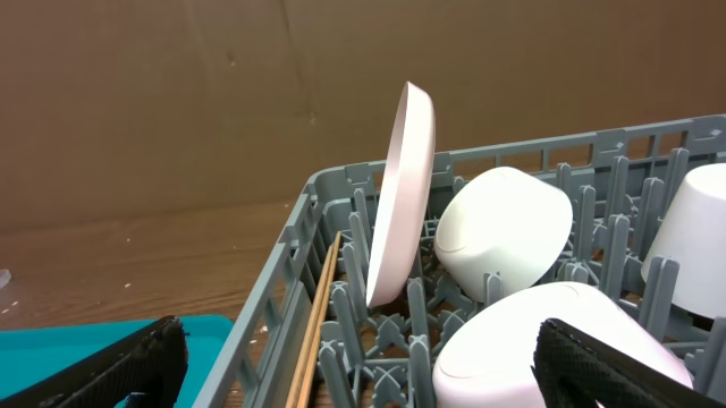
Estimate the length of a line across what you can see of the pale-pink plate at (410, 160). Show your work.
Actual size ≈ 14.8 cm
Opposite edges: (384, 303), (423, 90)
Size in pixels = √((423 - 384)² + (303 - 90)²) = 217 px
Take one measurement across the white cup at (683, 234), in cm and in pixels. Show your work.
Actual size ≈ 8.5 cm
Opposite edges: (683, 180), (683, 307)
Size in pixels = 307 - 180 = 127 px
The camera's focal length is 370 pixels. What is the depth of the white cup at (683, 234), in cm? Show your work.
Distance = focal length · actual size / size in pixels = 370 · 8.5 / 127 = 24.8 cm
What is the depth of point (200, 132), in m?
0.626
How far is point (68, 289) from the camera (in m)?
0.512
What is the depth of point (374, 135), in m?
0.607
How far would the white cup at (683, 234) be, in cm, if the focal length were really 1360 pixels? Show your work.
Distance = focal length · actual size / size in pixels = 1360 · 8.5 / 127 = 91.0 cm
